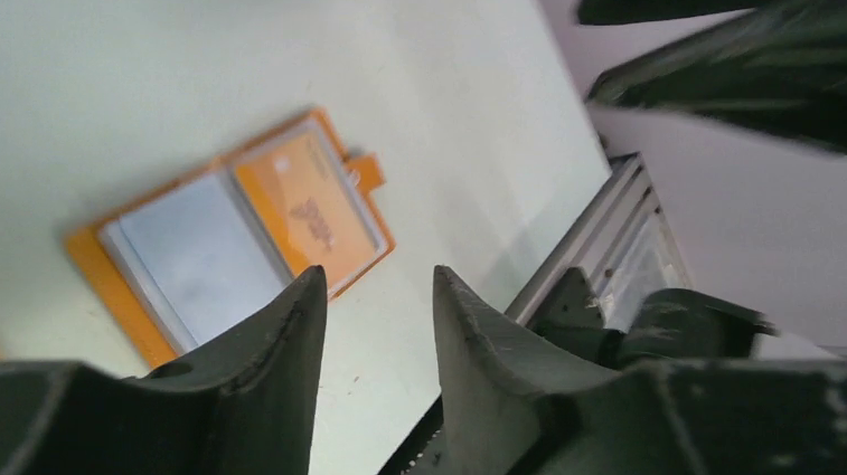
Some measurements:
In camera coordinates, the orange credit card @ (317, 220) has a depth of 11 inches.
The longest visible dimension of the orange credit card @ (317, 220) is 4 inches.
